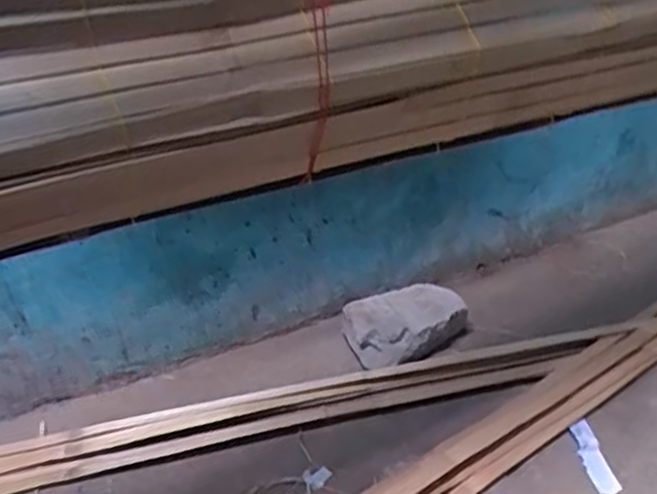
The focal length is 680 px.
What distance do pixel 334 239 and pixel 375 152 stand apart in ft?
1.888

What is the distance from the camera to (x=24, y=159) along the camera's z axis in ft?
1.420

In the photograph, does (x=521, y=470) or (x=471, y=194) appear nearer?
(x=521, y=470)

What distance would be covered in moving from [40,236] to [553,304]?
3.350 feet

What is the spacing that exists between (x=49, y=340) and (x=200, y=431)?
0.257 meters

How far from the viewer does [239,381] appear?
108.9cm

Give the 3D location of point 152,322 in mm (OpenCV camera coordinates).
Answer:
(-275, 117, 1057)

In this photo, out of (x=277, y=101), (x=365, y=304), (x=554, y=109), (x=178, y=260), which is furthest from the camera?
(x=365, y=304)

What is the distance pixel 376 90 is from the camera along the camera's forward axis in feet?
1.774

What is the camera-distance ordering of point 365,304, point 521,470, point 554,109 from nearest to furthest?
point 554,109, point 521,470, point 365,304

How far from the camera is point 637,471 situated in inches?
36.46

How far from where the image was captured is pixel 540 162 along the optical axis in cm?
126.4

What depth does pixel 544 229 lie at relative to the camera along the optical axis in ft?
4.641

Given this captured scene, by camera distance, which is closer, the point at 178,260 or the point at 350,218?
the point at 178,260

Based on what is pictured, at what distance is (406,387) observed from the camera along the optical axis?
1.054 metres

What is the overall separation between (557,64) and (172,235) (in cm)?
59.8

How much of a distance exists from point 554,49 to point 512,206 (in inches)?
28.39

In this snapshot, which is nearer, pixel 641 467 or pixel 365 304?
pixel 641 467

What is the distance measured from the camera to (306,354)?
1.149 metres

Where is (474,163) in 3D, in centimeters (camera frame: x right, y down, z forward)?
(25.3, -14.4, 117.4)

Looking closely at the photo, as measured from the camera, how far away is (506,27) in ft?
1.912

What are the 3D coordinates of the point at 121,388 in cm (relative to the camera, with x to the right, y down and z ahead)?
(-32.7, 22.4, 107.4)

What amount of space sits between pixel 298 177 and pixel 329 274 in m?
0.629
